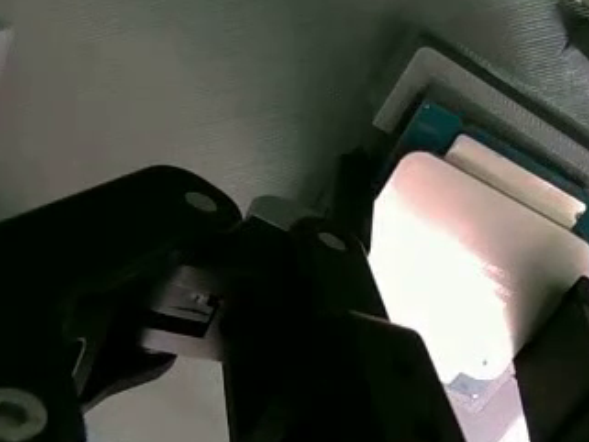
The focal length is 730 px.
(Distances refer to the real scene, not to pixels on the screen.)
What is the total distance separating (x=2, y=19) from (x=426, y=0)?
0.265 ft

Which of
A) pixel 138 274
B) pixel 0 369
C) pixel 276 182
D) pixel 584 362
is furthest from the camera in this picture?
pixel 276 182

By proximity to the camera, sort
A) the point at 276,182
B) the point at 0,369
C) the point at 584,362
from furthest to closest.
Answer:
1. the point at 276,182
2. the point at 584,362
3. the point at 0,369

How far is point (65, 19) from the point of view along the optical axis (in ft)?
0.49

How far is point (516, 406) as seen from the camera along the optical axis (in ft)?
0.58

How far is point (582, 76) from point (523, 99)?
0.01 meters

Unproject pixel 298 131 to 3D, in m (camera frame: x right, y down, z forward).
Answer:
(0.001, -0.018, 0.153)

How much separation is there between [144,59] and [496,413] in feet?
0.38

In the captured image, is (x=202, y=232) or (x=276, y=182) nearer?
(x=202, y=232)

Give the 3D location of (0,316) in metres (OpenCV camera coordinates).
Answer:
(-0.032, 0.011, 0.084)

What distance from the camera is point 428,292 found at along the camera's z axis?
0.478 feet

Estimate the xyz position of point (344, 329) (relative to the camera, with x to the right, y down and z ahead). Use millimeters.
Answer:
(6, 14, 93)

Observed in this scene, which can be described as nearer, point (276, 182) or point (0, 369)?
point (0, 369)

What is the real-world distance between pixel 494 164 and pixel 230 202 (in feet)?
0.17

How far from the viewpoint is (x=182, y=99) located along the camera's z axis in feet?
0.51

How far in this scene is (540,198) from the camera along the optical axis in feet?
0.45

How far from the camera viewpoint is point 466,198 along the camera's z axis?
0.449ft

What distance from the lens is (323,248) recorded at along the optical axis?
0.378 ft

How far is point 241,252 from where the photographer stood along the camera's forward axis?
116mm

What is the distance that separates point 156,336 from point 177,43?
0.06 metres

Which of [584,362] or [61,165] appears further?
[61,165]

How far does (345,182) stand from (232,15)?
0.04 meters

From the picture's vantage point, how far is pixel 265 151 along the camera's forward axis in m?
0.16
